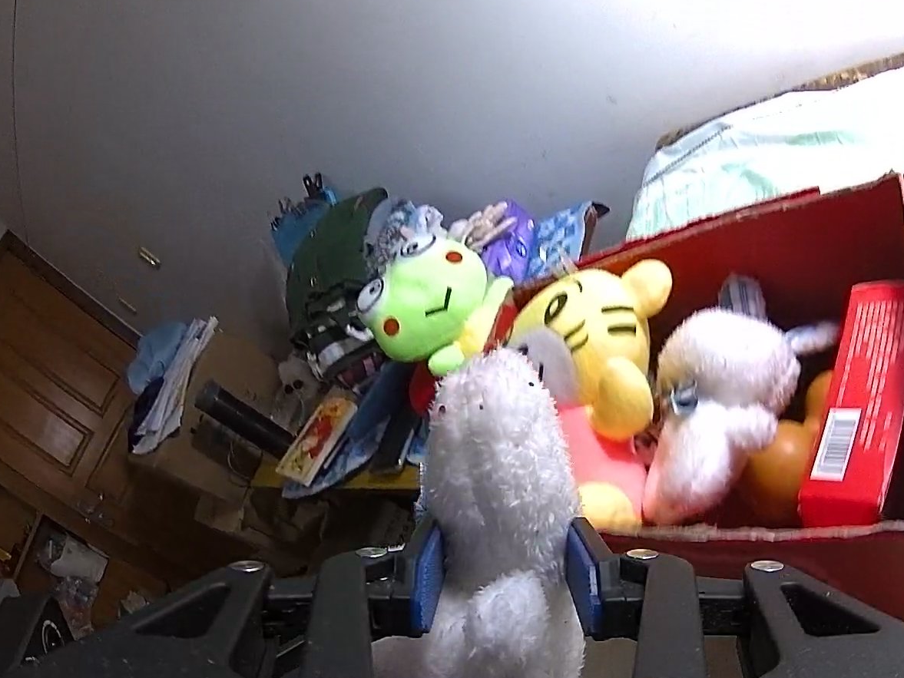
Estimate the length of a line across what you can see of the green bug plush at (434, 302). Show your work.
Real size ≈ 14.2 cm
Edge pixels: (391, 358), (475, 252)
Size in pixels = √((475 − 391)² + (358 − 252)²) = 135 px
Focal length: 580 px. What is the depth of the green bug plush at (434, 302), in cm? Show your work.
Depth = focal length × real size / size in pixels = 580 × 14.2 / 135 = 61.0 cm
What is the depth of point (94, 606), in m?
1.91
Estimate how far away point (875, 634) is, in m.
0.06
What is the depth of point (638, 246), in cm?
35.8
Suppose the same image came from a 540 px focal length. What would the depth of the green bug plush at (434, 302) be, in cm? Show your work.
Depth = focal length × real size / size in pixels = 540 × 14.2 / 135 = 56.8 cm
